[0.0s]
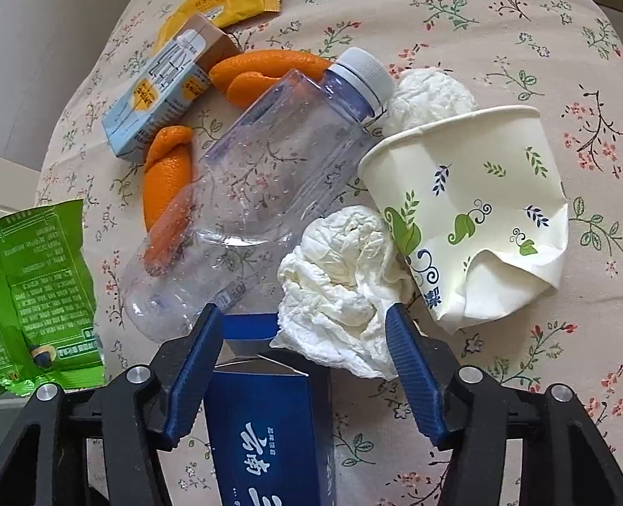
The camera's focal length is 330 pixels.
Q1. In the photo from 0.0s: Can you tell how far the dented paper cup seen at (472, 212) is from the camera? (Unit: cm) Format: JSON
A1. {"value_cm": 12.1}

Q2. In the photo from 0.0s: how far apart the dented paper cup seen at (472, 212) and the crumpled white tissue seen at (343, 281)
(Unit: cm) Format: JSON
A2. {"value_cm": 6.0}

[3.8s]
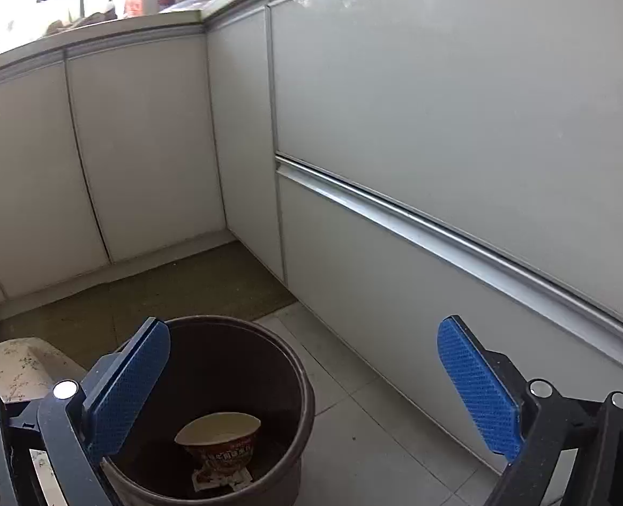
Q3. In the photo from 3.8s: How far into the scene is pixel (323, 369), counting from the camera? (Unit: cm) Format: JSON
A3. {"value_cm": 69.2}

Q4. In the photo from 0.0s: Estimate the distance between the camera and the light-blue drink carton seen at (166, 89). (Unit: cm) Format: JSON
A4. {"value_cm": 19.5}

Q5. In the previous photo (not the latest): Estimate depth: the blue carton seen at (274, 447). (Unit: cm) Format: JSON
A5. {"value_cm": 12.5}

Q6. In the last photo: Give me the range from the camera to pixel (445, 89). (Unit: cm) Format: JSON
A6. {"value_cm": 28.3}

